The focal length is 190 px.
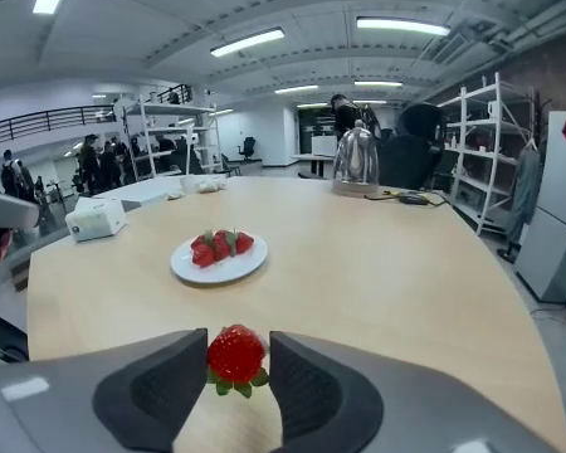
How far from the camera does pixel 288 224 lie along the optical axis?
15.84 inches

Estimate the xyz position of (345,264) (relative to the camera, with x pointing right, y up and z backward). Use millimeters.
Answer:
(90, -54, -271)

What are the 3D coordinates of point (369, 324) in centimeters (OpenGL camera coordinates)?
(9.0, -9.5, -17.6)

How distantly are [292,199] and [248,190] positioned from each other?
21.0cm

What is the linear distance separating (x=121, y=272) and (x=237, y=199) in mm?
416

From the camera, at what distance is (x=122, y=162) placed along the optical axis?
9.913 ft

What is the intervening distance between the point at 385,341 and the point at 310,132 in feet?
19.897

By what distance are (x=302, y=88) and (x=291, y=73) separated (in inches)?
24.26

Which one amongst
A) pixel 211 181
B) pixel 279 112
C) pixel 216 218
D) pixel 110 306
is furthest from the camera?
pixel 279 112

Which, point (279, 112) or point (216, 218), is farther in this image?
point (279, 112)

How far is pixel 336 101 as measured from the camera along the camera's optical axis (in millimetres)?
2051

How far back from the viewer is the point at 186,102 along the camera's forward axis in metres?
3.745

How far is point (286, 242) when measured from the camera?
1.090 ft

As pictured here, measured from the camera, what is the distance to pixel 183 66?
113.60 inches

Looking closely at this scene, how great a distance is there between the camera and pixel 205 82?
375.5cm

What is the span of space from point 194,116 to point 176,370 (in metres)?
4.902

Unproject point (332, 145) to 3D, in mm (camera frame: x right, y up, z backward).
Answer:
(622, 980, -2270)

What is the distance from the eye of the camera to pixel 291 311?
191 mm

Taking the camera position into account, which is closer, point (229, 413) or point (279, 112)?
point (229, 413)

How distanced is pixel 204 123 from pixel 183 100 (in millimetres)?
921

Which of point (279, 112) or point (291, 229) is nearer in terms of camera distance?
point (291, 229)

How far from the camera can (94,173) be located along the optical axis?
2720 millimetres

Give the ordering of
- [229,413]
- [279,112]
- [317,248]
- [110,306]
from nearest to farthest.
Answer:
[229,413]
[110,306]
[317,248]
[279,112]
